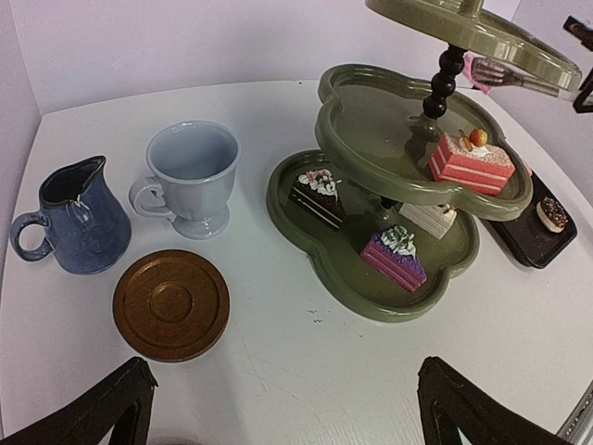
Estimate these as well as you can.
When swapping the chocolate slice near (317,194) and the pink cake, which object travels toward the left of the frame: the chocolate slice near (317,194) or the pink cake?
the pink cake
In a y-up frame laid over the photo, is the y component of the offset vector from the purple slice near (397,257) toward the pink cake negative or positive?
positive
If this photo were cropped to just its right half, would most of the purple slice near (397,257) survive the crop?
yes
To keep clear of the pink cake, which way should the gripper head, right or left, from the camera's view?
left
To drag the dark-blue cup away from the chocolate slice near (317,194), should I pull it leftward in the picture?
yes
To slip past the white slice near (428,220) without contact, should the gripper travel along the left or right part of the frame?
left
